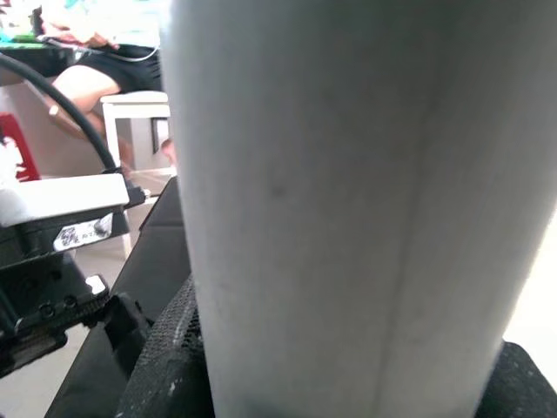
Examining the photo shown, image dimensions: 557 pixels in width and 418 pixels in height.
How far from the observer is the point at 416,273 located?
51mm

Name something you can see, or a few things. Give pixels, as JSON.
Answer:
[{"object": "seated person", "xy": [96, 79]}]

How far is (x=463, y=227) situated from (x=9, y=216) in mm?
126

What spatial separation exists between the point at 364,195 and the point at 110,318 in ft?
0.60

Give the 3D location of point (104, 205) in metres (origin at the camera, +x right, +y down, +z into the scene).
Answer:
(-0.066, 0.001, 0.132)

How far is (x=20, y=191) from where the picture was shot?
0.374 ft

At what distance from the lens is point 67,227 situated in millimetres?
120

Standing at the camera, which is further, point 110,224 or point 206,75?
point 110,224

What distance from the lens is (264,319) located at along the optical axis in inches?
2.26

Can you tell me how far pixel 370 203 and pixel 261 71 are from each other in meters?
0.02

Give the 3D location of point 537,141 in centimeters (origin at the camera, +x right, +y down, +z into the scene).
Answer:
(3.4, -0.8, 4.5)

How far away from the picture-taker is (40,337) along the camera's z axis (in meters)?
0.15

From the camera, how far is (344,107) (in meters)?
0.04

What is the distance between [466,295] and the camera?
0.05m

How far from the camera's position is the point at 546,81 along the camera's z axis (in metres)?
0.04

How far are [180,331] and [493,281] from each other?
0.175ft

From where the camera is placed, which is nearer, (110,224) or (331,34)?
(331,34)
